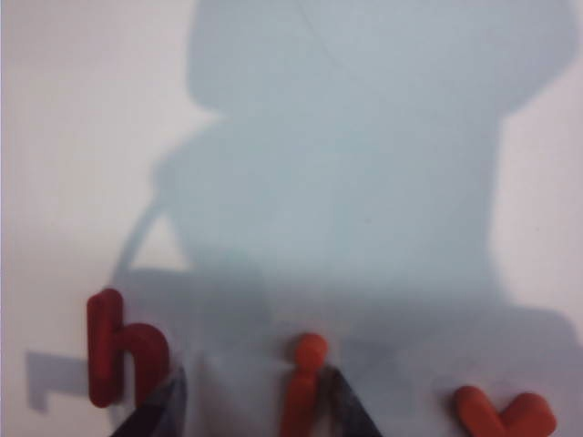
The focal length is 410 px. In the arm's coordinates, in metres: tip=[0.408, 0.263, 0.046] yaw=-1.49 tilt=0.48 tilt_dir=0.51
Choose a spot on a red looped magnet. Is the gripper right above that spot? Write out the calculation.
Red looped magnet: pixel (110, 339)
Going straight down, the gripper lands at: (266, 365)
Offset right in the picture ≈ -0.037 m
Offset up in the picture ≈ 0.006 m
Picture right, in the arm's axes = (cos(yaw), sin(yaw)) = (cos(-1.49), sin(-1.49)) = (0.081, -0.997)
Picture up, in the arm's axes = (-sin(yaw), cos(yaw)) = (0.997, 0.081)
Move = offset right * picture right + offset up * picture up = -0.037 * (0.081, -0.997) + 0.006 * (0.997, 0.081) = (0.003, 0.037) m
Target = tip + move = (0.408, 0.263) + (0.003, 0.037) = (0.411, 0.300) m
Distance to move = sqrt(0.003^2 + 0.037^2) = 0.037 m
Lined up (within 0.02 m)? 0.037 >= 0.02, so no
